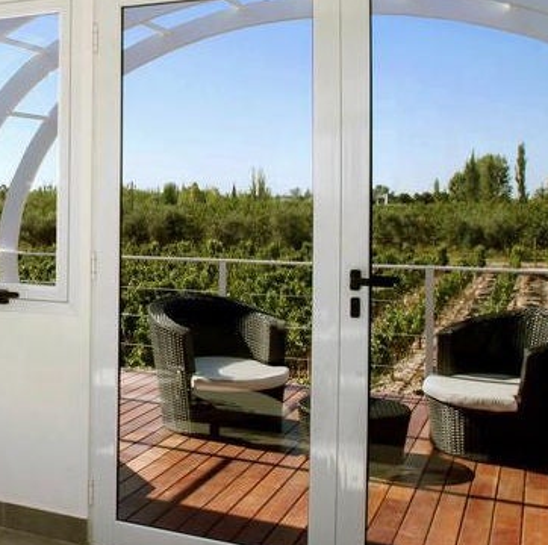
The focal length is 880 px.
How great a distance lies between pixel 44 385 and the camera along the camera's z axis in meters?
3.76

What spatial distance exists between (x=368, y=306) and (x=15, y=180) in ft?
5.46

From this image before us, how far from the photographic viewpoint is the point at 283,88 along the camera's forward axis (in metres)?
3.37

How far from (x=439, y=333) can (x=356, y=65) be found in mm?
1018

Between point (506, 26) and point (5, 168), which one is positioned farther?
point (5, 168)

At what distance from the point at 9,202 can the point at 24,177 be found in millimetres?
148

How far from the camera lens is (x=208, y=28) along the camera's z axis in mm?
3466

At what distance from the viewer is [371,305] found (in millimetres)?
3329

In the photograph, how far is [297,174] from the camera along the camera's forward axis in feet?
11.1

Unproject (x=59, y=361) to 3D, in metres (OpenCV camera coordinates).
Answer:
(-0.93, 0.38, 3.73)

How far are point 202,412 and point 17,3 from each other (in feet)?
6.48

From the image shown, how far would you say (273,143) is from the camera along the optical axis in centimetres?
340

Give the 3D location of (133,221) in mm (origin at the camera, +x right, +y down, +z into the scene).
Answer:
(-585, -212, 3597)

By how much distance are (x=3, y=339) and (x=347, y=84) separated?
6.10 feet

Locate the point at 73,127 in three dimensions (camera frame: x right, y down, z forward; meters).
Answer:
(-0.86, -0.62, 3.67)

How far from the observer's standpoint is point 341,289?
3.35m

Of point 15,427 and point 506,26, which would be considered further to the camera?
point 15,427

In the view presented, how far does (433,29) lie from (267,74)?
0.64m

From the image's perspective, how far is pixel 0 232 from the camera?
3880 millimetres

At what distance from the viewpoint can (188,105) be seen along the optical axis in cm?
348
